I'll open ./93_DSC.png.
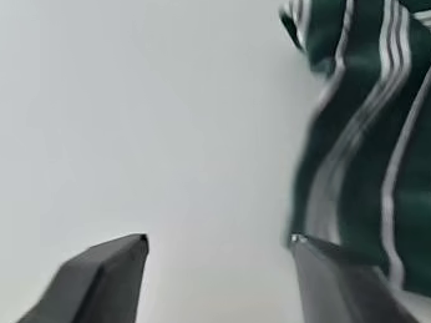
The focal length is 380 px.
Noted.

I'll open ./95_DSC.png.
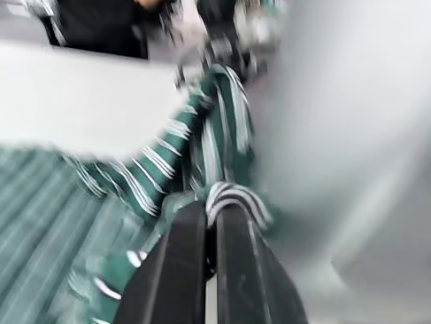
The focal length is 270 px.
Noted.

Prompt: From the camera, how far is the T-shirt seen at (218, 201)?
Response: 8.7 cm.

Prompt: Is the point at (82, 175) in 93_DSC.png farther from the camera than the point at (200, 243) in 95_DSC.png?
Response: Yes.

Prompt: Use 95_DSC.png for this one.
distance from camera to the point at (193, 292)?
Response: 5.6 cm.

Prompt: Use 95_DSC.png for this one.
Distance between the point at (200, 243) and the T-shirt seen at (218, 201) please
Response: 2.2 cm.

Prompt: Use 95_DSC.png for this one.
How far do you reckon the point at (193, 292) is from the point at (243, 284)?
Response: 1.1 cm.

